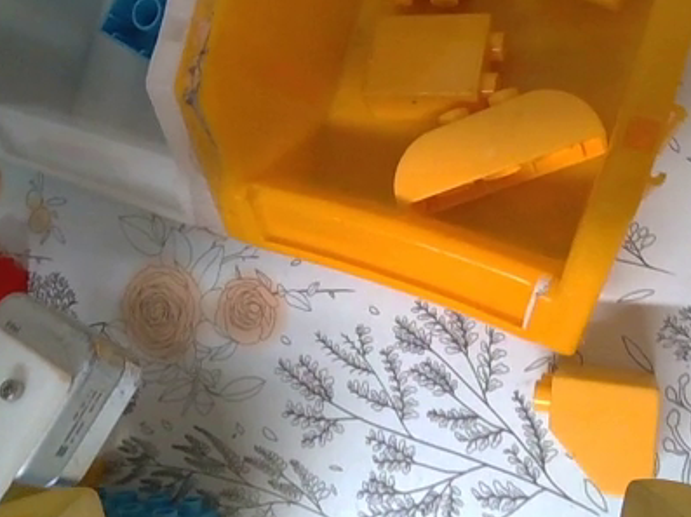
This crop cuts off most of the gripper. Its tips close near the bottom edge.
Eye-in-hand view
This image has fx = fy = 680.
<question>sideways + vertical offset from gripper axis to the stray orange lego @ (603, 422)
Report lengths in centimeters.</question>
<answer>6.9 to the right, 5.0 down</answer>
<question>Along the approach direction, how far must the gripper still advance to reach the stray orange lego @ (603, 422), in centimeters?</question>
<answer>8.2</answer>
